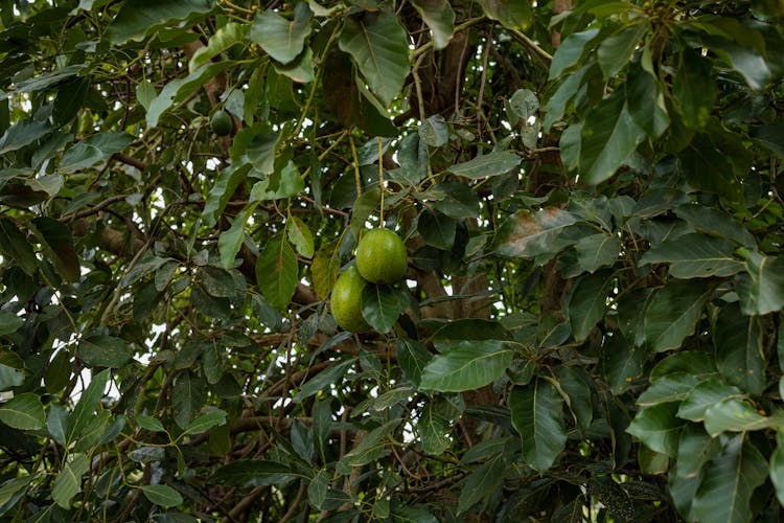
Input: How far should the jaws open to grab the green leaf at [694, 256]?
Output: 0.07 m
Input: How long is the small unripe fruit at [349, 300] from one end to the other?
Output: 0.10 m
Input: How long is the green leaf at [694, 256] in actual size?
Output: 0.14 m
